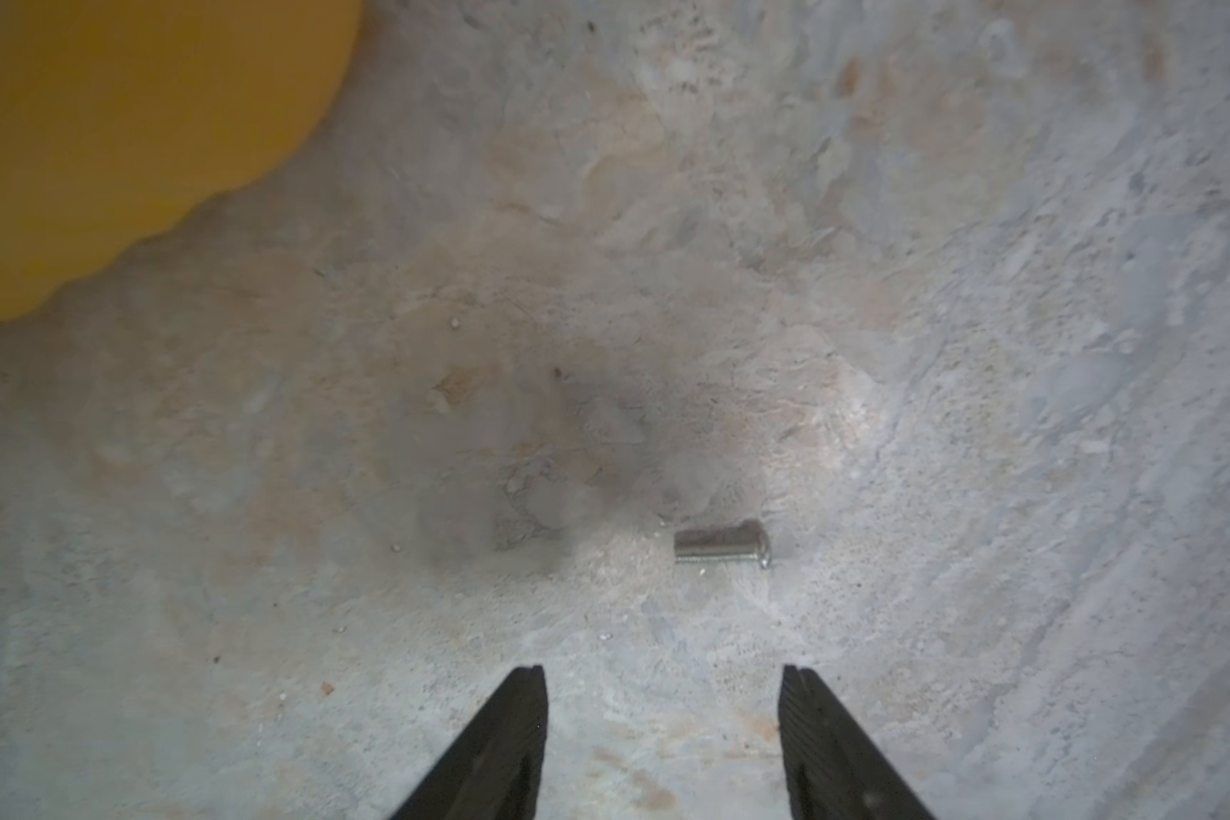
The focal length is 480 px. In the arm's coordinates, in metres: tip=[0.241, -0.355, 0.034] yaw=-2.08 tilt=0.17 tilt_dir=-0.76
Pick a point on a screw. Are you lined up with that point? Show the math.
Screw: at (734, 542)
Going straight down, the gripper lands at: (666, 609)
Gap right in the picture ≈ 0.016 m
Gap up in the picture ≈ 0.017 m
Picture right, in the arm's axes = (cos(yaw), sin(yaw)) = (cos(-2.08), sin(-2.08)) = (-0.487, -0.873)
Picture up, in the arm's axes = (-sin(yaw), cos(yaw)) = (0.873, -0.487)
Move = gap right · picture right + gap up · picture up = 0.016 · (-0.487, -0.873) + 0.017 · (0.873, -0.487) = (0.007, -0.022) m
Goal = tip + move = (0.241, -0.355) + (0.007, -0.022) = (0.248, -0.377) m
Distance to move = √(0.007² + (-0.022)²) = 0.023 m
Lined up (within 0.02 m)? 0.023 ≥ 0.02, so no
